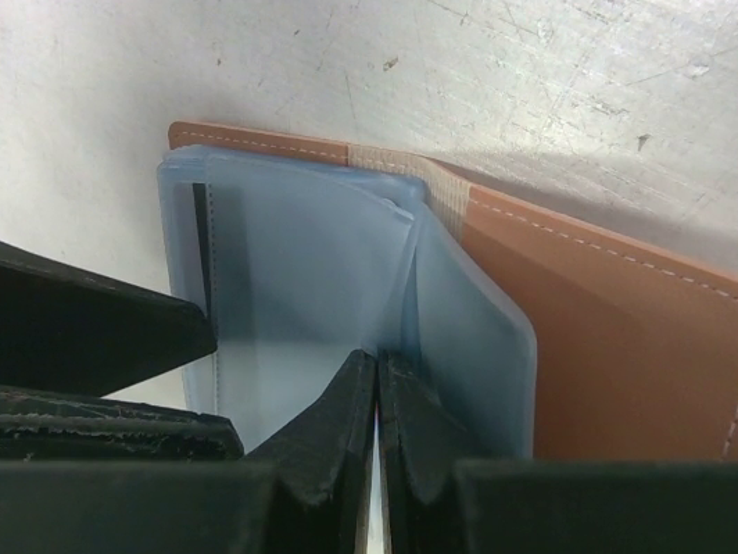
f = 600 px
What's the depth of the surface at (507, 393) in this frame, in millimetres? 116 millimetres
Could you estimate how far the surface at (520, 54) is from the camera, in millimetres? 114 millimetres
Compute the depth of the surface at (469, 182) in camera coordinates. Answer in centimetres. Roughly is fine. 13 centimetres
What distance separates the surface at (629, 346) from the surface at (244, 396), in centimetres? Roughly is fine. 11 centimetres
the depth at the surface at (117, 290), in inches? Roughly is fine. 6 inches
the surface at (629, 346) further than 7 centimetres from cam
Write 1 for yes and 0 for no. 1
